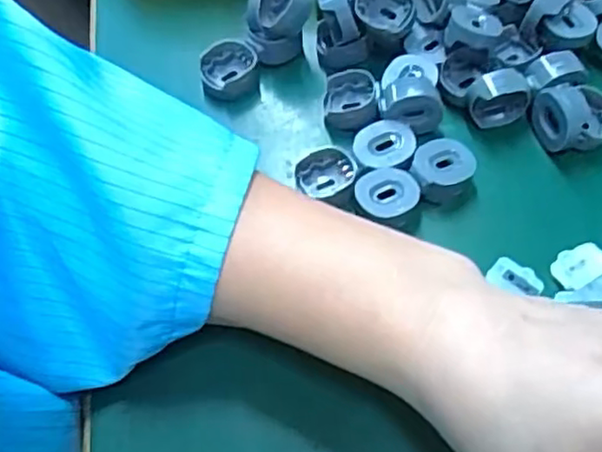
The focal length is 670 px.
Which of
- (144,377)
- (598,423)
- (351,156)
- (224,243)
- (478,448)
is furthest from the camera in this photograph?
(351,156)

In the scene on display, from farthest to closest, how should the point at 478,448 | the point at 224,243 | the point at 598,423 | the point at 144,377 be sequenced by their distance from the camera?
1. the point at 144,377
2. the point at 224,243
3. the point at 478,448
4. the point at 598,423

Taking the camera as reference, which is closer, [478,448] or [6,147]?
[478,448]

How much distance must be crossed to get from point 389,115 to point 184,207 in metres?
0.122

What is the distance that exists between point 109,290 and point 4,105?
75mm

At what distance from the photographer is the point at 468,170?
291 millimetres

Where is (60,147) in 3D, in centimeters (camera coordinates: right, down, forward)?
(-8.0, -2.6, 23.2)

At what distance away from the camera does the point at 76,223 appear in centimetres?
23.6

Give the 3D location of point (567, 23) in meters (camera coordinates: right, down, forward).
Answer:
(0.133, -0.101, 0.328)

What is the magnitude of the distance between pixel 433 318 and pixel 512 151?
0.149 m

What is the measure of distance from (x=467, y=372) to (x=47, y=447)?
14.9cm

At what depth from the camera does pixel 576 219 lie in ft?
0.992

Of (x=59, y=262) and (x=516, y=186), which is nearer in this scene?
(x=59, y=262)

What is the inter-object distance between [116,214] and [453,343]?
0.377 feet

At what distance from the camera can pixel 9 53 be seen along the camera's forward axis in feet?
0.771

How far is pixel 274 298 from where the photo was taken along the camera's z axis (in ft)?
0.703

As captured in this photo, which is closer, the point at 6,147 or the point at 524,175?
the point at 6,147

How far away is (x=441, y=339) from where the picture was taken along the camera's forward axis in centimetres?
19.4

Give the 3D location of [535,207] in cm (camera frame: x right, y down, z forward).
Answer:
(11.0, -0.9, 30.8)

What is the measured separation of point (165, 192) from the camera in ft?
0.738

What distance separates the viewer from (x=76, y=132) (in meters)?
0.225

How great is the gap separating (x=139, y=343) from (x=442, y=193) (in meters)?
0.140

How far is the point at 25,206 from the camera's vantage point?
0.241 metres
